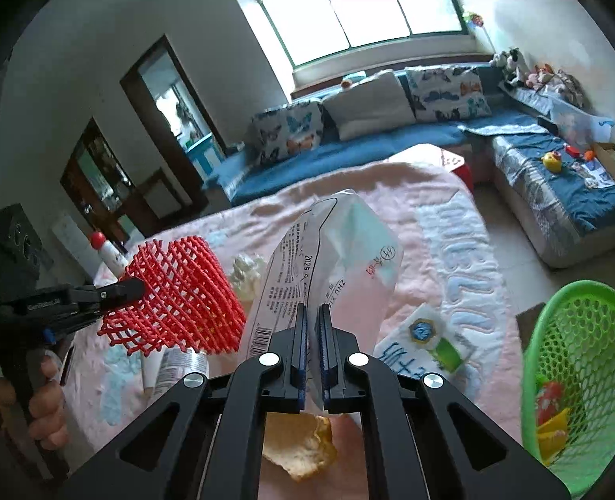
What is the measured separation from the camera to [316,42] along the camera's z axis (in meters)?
1.886

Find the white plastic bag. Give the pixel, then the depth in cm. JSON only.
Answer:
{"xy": [334, 271], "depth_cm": 11.8}

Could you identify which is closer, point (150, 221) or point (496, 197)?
point (496, 197)

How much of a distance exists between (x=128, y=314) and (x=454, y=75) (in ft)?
6.694

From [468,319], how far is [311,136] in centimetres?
173.0

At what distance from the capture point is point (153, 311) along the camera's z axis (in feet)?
0.535

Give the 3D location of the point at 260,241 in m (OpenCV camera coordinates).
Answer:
(-0.086, -0.015, 0.437)

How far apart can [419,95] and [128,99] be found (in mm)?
2938

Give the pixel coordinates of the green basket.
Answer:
(574, 350)

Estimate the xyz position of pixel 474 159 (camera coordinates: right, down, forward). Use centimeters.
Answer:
(93.7, -51.4, 106.4)

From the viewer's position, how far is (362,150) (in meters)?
1.358

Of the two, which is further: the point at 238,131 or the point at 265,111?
the point at 238,131

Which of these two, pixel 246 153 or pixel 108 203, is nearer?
pixel 246 153

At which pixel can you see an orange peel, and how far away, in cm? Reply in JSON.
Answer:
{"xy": [302, 449], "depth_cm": 14.9}

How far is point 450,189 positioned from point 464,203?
0.131 ft

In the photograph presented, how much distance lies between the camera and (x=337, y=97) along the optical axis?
1.534 metres

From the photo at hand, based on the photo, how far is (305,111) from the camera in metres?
1.623

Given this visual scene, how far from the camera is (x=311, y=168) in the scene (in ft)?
4.627

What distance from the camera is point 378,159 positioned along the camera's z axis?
1.230 m

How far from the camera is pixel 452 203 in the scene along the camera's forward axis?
31.6cm
